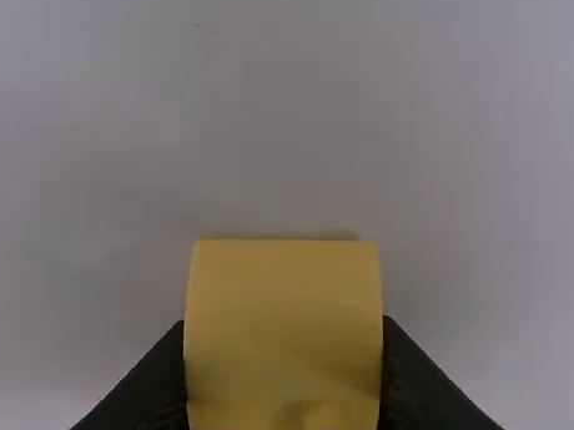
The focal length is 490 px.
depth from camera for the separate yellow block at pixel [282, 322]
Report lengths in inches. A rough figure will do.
3

